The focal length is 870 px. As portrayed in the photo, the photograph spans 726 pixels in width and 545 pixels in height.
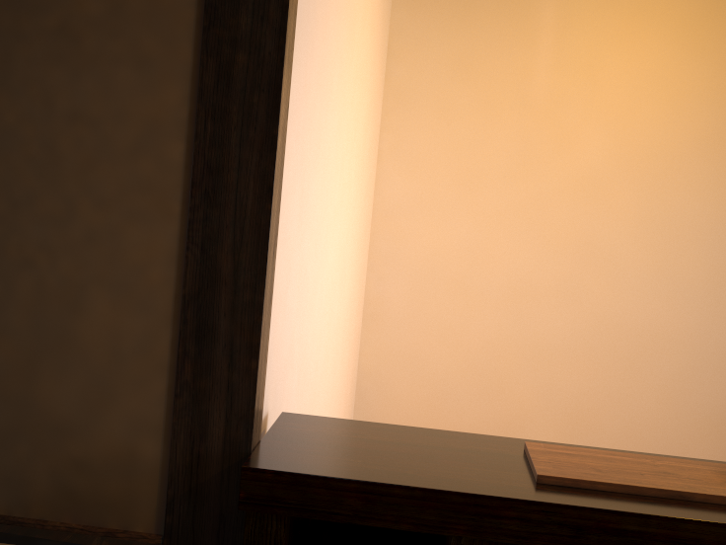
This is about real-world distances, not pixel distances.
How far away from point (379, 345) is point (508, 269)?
0.93 metres

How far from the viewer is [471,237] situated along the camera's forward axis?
5.38 metres

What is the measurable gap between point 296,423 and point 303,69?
3.04 ft

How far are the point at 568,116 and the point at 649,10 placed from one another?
30.4 inches

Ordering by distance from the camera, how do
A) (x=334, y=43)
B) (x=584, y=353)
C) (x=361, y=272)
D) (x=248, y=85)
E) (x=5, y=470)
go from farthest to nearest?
(x=584, y=353), (x=361, y=272), (x=334, y=43), (x=5, y=470), (x=248, y=85)

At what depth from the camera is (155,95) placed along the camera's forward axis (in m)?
1.90

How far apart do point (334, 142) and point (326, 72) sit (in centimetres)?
42

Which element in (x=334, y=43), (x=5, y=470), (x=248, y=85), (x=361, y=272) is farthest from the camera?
(x=361, y=272)

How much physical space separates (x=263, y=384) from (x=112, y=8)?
35.3 inches

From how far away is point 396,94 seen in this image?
17.6 ft

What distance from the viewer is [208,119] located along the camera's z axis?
188 cm

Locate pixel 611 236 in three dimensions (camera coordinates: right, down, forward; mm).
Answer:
(1506, -219, 5309)

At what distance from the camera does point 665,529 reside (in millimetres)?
1766

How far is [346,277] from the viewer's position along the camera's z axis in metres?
4.16

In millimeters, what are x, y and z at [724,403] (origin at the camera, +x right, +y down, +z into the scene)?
(2198, 794, 5330)

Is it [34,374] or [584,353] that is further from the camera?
[584,353]

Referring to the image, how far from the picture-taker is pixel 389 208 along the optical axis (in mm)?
5405

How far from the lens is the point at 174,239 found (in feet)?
6.31

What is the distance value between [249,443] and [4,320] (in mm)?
620

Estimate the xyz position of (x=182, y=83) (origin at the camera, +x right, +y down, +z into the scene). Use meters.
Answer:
(-0.39, -0.41, 1.90)

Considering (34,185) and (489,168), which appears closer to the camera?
(34,185)

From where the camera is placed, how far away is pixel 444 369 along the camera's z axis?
17.9 ft
